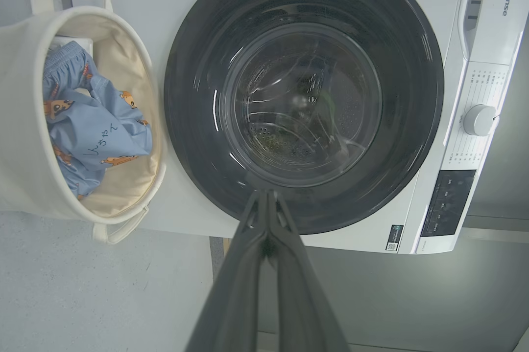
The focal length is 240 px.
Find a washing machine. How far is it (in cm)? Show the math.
Position in the image: (334, 96)
Endpoints: (162, 97), (493, 130)
Size in pixels = √((493 - 162)² + (130 - 97)²) = 333 px
True size ≈ 59.0 cm
Distance = focal length × true size / size in pixels = 240 × 59.0 / 333 = 42.5 cm
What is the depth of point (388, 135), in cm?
42.5
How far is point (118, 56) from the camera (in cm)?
41.5
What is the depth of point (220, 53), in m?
0.426
